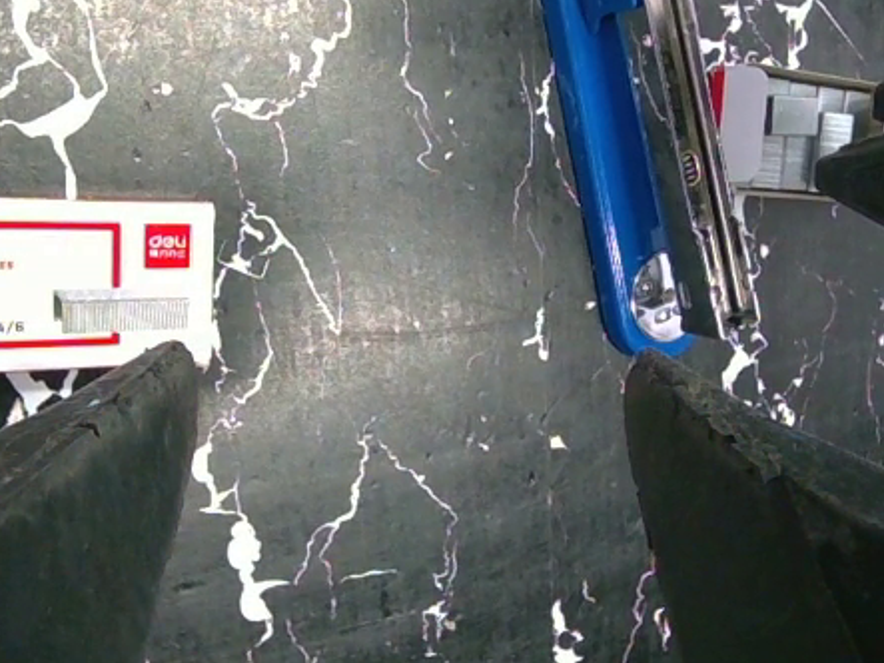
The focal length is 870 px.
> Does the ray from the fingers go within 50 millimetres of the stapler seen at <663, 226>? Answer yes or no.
no
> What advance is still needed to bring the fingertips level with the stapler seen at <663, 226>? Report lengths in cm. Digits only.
8.2
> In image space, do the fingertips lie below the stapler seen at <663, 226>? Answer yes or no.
yes
